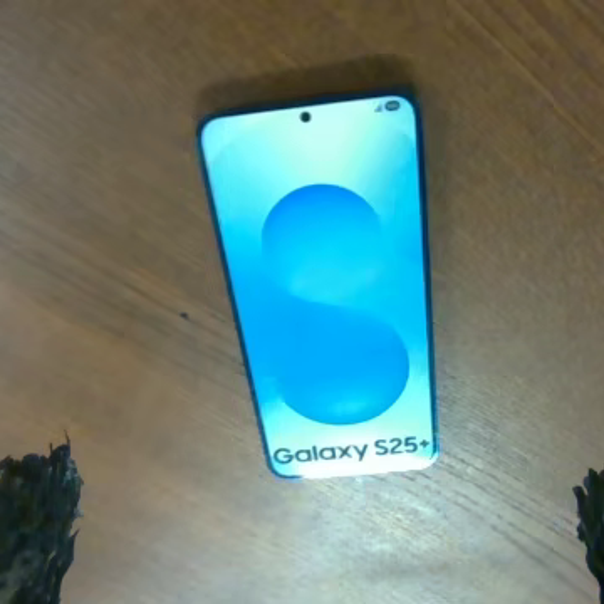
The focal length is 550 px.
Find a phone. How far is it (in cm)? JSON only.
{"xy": [314, 161], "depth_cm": 18.8}
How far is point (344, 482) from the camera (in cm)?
26.0
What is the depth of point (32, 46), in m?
0.180
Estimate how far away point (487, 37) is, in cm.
18.1
